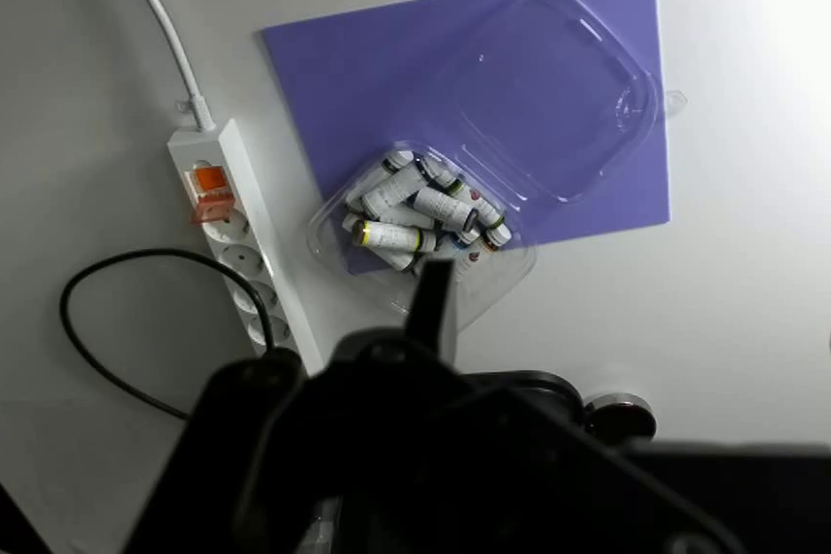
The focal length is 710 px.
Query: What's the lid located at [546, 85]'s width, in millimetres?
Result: About 182 millimetres, judging by the image.
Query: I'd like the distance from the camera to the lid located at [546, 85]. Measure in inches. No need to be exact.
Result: I'd estimate 25 inches.
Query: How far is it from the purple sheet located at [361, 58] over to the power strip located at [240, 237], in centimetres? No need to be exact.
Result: approx 20 centimetres
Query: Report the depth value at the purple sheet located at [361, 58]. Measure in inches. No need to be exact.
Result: 24 inches or so.
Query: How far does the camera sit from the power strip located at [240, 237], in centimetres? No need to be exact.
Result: It's 65 centimetres away.
